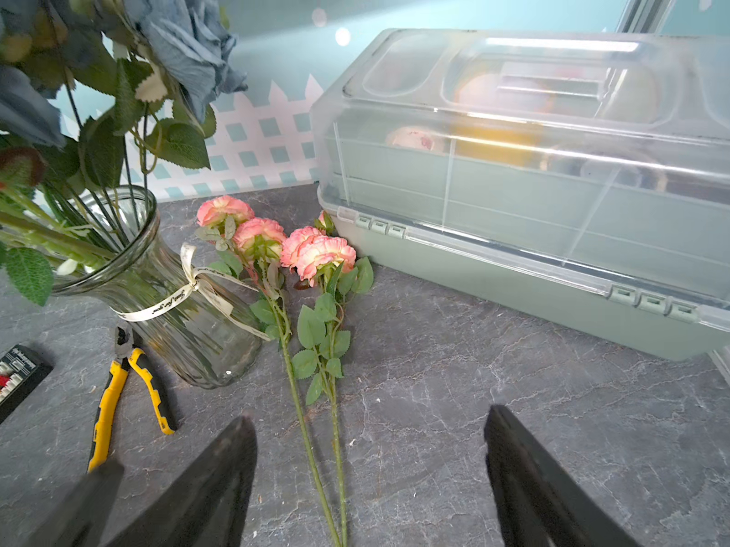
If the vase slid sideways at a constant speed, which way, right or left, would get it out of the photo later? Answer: right
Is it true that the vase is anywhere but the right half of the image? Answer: yes
